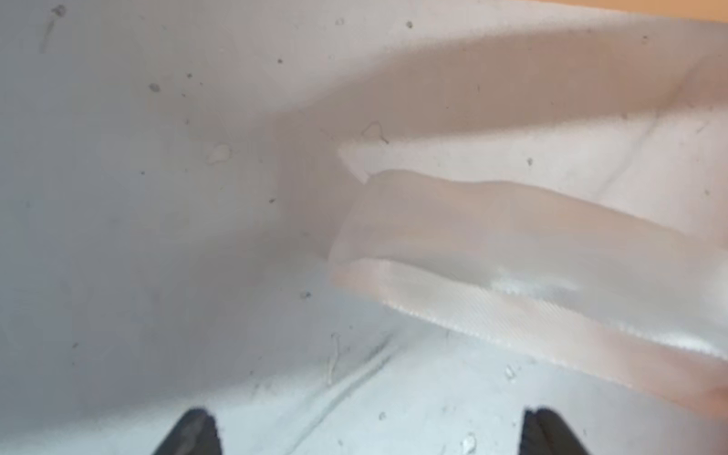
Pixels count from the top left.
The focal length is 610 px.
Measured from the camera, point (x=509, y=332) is 15.1cm away.
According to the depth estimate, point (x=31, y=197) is 12.7cm from the camera.
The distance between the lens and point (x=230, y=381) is 13.9cm.
